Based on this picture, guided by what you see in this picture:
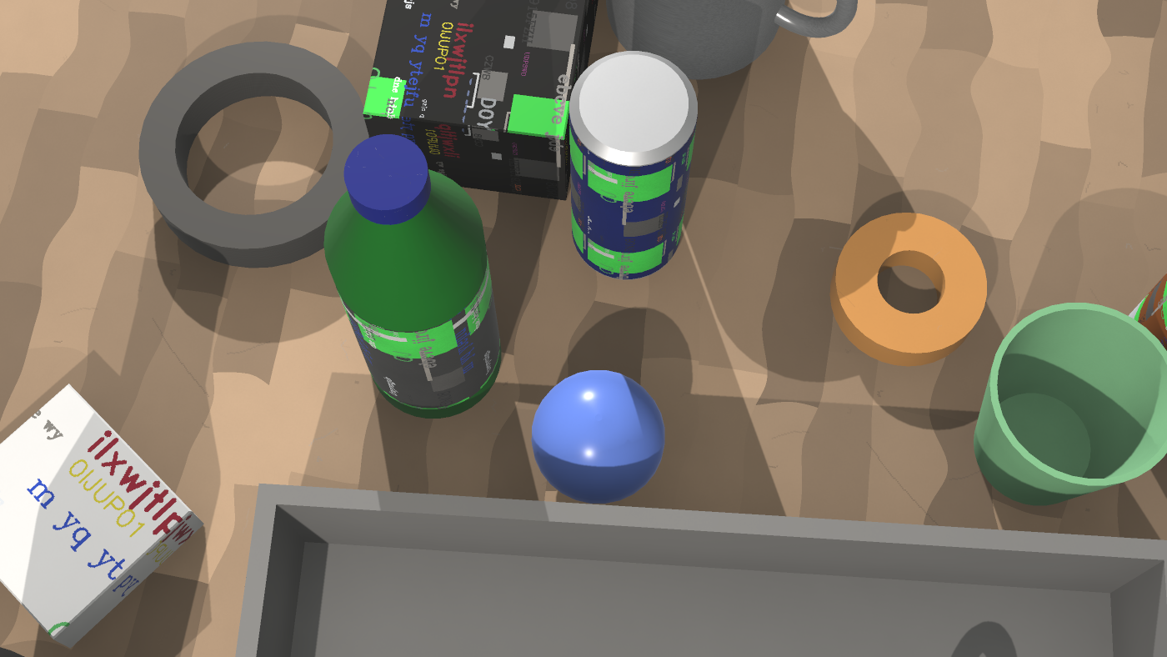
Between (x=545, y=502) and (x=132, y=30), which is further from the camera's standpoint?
(x=132, y=30)

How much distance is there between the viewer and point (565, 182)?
774mm

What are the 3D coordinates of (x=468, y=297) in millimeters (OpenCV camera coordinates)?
(-45, -12, 642)

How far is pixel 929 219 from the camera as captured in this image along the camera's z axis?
77.0cm

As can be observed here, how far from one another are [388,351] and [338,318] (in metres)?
0.110

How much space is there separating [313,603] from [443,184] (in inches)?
8.56

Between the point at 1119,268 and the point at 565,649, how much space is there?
1.062ft

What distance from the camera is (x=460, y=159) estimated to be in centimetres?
76.7

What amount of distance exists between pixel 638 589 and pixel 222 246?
25.1 cm

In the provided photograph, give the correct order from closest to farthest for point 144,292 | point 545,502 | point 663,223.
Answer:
point 545,502, point 663,223, point 144,292

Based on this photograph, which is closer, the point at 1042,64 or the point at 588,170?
the point at 588,170

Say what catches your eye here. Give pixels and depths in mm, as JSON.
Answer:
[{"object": "ball", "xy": [598, 437], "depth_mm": 693}, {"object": "can", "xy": [630, 162], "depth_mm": 657}]

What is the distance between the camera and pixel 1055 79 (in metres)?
0.817

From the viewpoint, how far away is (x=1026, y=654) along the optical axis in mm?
717

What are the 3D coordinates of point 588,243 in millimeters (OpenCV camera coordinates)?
(2, -39, 754)

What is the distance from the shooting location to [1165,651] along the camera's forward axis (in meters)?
0.650

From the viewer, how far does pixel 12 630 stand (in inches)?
28.49

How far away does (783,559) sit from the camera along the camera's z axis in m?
0.703
